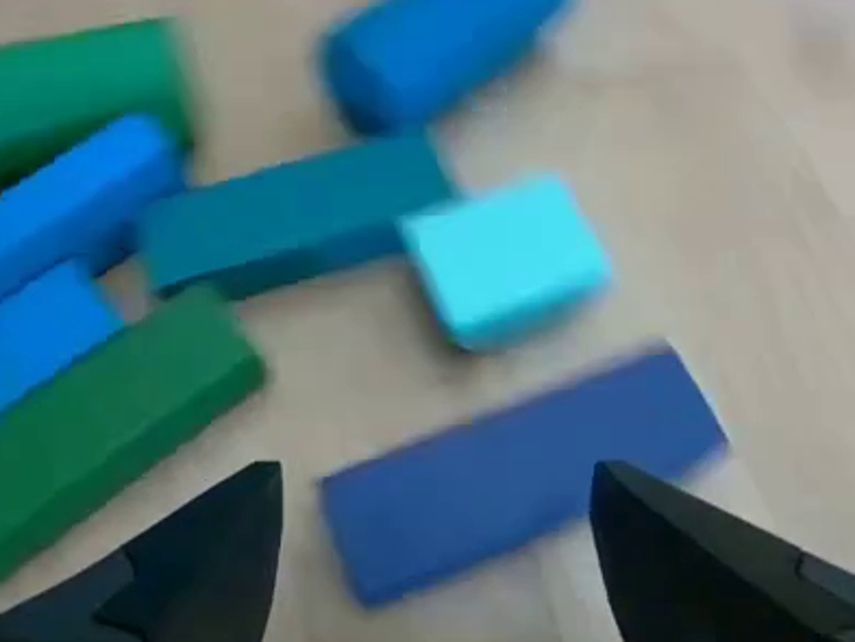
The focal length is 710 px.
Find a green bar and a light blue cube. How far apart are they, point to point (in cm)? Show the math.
Green bar: pixel (27, 479), depth ≈ 13.6 cm
Light blue cube: pixel (510, 257), depth ≈ 14.5 cm
Difference across the image ≈ 10.5 cm
Depth difference = 14.5 - 13.6 = 0.9 cm
Straight-line distance = sqrt(difference across the image^2 + depth difference^2) = sqrt(10.5^2 + 0.9^2) = 10.5 cm
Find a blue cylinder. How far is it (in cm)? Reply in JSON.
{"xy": [447, 33], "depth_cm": 16.3}
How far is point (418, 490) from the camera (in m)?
0.131
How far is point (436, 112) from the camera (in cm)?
17.1
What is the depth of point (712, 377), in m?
0.150
